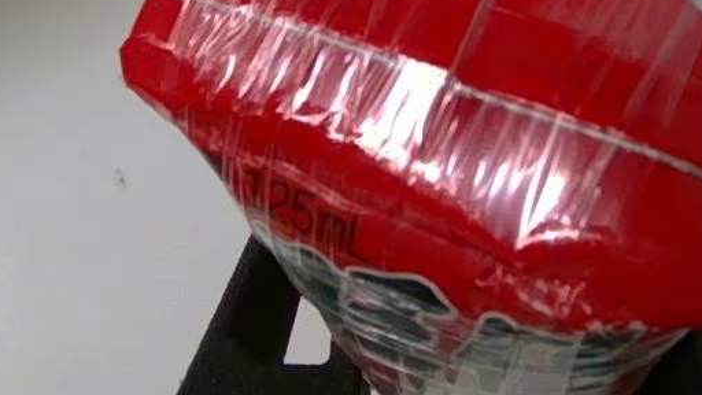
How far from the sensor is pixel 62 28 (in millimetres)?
206

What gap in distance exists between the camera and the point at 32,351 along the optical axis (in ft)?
0.597

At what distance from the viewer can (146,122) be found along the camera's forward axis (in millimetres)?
195

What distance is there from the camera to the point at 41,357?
18.1 centimetres

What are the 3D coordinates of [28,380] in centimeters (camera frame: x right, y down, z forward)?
(-6.2, 3.5, 18.0)

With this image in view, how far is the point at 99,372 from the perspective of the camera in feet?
0.586

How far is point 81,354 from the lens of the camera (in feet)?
0.592

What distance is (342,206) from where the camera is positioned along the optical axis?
7.0 cm

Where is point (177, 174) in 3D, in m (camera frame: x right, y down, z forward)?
(-0.036, -0.005, 0.190)

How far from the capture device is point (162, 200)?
0.619 feet

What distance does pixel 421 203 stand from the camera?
6.8cm
